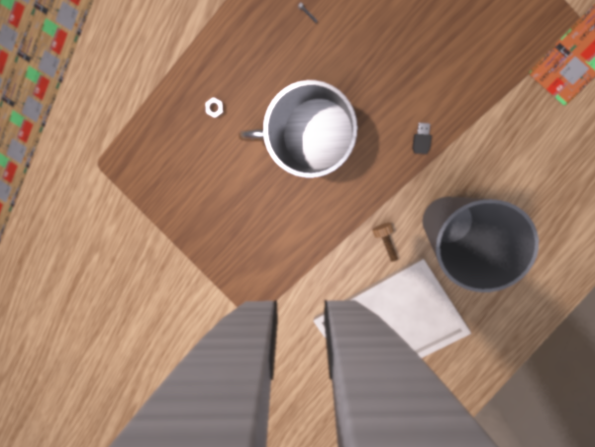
[request] Work out how far the nut at (x=210, y=107) is from the camera's viewpoint.
[reply] 39.7 centimetres
[request] Is the cup at (x=481, y=241) further back in the scene than the spot at pixel (x=173, y=134)? Return a boolean.
[reply] False
[request] What is the distance between the USB stick at (x=422, y=139) and the nut at (x=210, y=107), measured point to point?
[reply] 25.1 centimetres
[request] Does the gap between the lens and the spot at pixel (x=233, y=3) exceed 90 centimetres? Return a boolean.
[reply] False
[request] What is the distance between the camera and the card at (x=581, y=55)?
[reply] 33.3 centimetres
